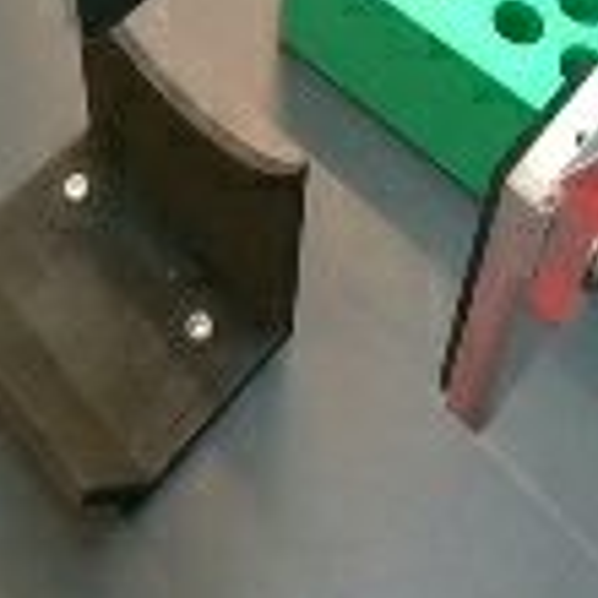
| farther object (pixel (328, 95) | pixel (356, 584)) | pixel (328, 95) |
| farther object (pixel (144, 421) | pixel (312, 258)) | pixel (312, 258) |
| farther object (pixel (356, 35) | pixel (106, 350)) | pixel (356, 35) |
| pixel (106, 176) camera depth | 362 millimetres |
